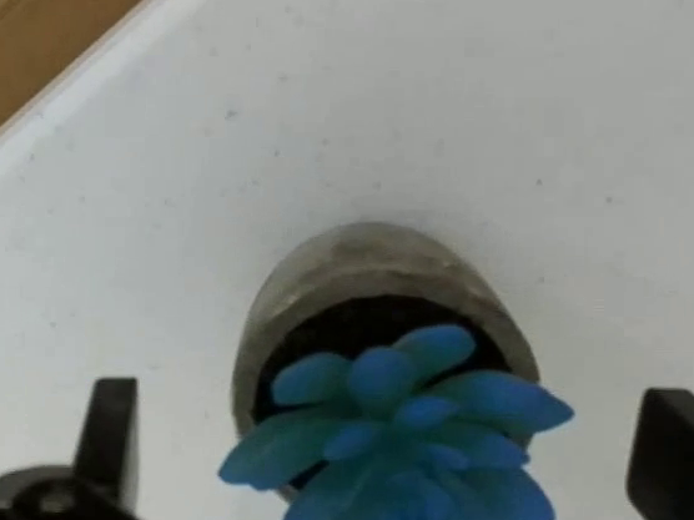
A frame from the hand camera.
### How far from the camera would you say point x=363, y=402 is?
Somewhere near 0.160 metres.

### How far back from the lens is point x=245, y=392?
It's 0.175 metres away.

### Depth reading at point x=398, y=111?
About 0.220 metres.

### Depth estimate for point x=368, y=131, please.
Approximately 0.221 metres.

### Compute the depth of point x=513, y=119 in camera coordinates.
Looks like 0.221 metres.

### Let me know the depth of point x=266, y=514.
It's roughly 0.258 metres from the lens.

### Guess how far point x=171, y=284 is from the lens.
0.231 metres.

